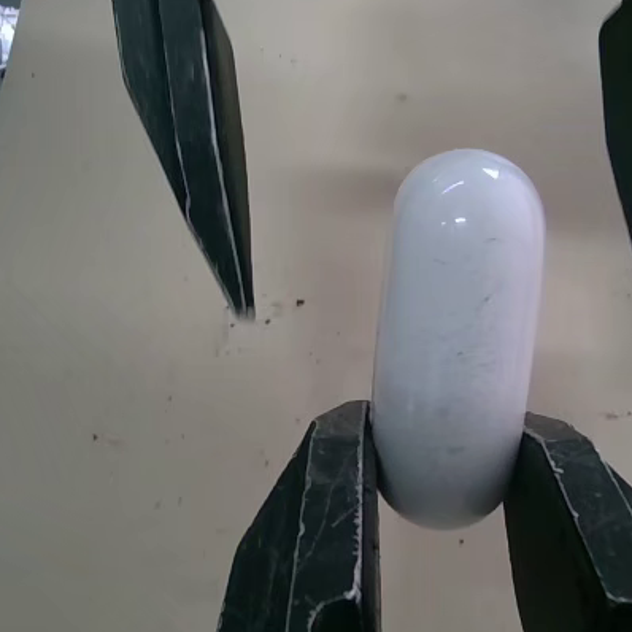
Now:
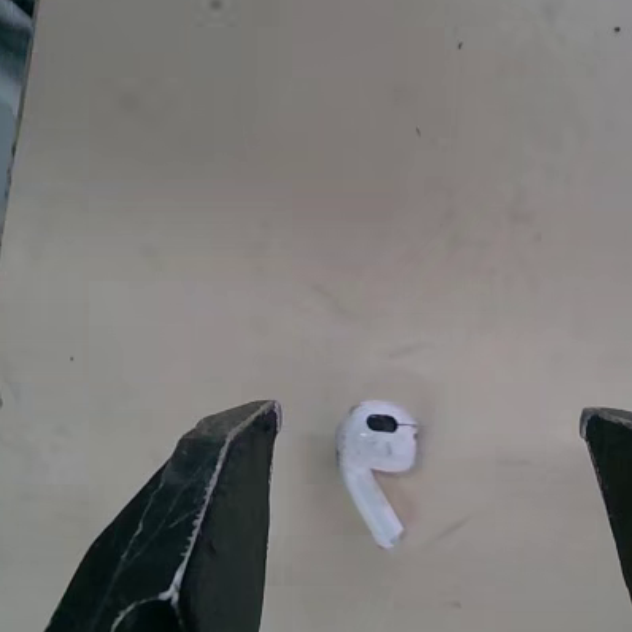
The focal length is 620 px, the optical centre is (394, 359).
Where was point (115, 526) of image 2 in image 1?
on the gripper
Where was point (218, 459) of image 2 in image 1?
on the gripper
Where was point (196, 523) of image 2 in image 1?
on the gripper
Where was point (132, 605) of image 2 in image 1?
on the gripper
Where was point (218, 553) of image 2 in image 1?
on the gripper
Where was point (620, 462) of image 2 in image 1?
on the gripper
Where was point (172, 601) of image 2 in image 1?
on the gripper
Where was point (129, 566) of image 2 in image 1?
on the gripper
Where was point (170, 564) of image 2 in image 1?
on the gripper
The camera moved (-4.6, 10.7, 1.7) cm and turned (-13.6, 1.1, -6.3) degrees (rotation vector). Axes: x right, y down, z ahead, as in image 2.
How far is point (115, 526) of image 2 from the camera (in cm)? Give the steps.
Match in image 1: it moves with the camera, so can't triangulate
Depth ≈ 6.6 cm
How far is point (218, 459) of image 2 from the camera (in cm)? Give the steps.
Match in image 1: it moves with the camera, so can't triangulate
Depth ≈ 7.5 cm
